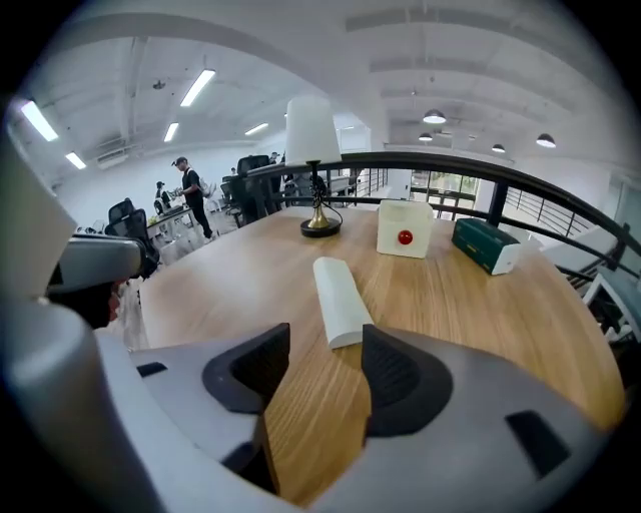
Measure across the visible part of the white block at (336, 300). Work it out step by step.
Actual span ~ 5.9 cm
Edge pixels: (319, 304), (359, 296)
Span in the image = sqrt((359 - 319)**2 + (304 - 296)**2) = 41 px
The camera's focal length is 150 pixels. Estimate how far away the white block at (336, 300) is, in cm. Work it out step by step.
Distance from the camera = focal length * actual span / span in the image = 150 * 5.9 / 41 = 21.6 cm
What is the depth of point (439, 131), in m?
3.400
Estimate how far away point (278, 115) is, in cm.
377.2
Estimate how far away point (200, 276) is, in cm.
32.4
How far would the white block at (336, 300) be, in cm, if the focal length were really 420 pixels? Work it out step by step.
Distance from the camera = focal length * actual span / span in the image = 420 * 5.9 / 41 = 60.4 cm
